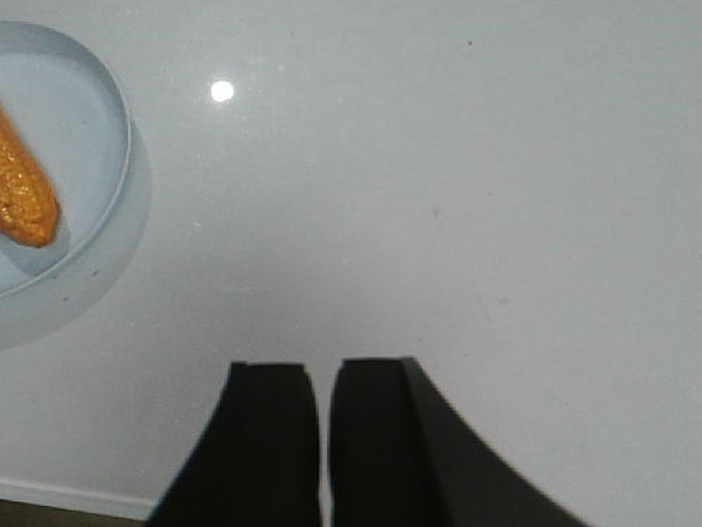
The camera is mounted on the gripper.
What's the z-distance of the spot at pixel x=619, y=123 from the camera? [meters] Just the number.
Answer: 0.423
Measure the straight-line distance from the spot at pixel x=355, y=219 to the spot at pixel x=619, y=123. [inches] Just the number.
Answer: 6.6
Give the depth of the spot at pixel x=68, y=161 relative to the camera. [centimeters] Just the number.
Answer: 41.2
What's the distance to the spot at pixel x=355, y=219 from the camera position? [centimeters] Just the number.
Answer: 40.3
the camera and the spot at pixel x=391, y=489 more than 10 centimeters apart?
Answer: No
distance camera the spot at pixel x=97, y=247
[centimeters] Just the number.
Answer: 39.7
